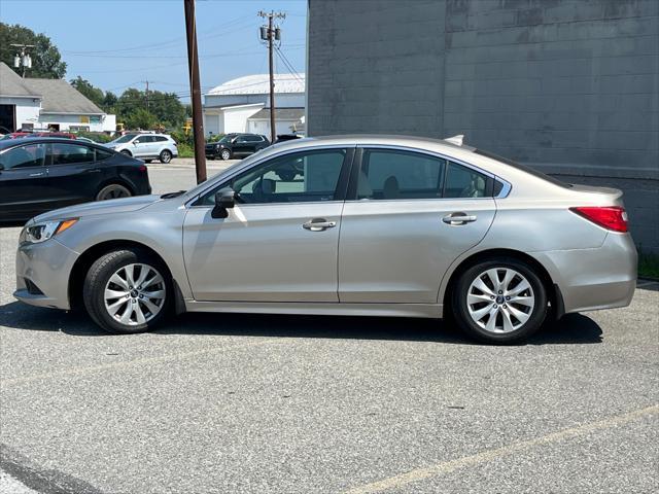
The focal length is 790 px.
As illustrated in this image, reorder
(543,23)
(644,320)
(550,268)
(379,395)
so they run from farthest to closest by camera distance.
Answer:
(543,23), (644,320), (550,268), (379,395)

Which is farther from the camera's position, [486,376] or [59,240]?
[59,240]

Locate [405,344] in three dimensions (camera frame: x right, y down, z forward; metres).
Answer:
(0.60, 0.77, 6.24)

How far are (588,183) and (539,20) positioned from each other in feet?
8.10

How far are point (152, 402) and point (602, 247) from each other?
11.5 ft

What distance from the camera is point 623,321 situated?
7.08 metres

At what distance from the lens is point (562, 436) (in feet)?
14.3

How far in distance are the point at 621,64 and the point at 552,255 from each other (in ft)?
18.6

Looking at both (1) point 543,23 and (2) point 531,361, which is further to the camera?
(1) point 543,23

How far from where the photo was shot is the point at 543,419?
4625 millimetres

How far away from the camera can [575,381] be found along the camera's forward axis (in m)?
5.33

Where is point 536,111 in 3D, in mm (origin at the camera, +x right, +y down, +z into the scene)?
(3010, -1964, 11477)

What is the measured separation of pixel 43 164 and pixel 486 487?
36.7 feet

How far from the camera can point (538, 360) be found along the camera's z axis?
580 cm

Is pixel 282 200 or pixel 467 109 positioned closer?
pixel 282 200

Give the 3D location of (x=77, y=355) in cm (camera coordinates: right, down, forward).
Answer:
(-188, 81, 590)

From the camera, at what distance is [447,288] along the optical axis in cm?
619

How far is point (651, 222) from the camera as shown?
10.4 metres

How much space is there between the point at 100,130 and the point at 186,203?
74.3 m

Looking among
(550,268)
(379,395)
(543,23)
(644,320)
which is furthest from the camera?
(543,23)

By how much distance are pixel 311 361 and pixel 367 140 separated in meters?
1.88

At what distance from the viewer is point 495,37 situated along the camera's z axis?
1184 cm

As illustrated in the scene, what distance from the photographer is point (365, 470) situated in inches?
155
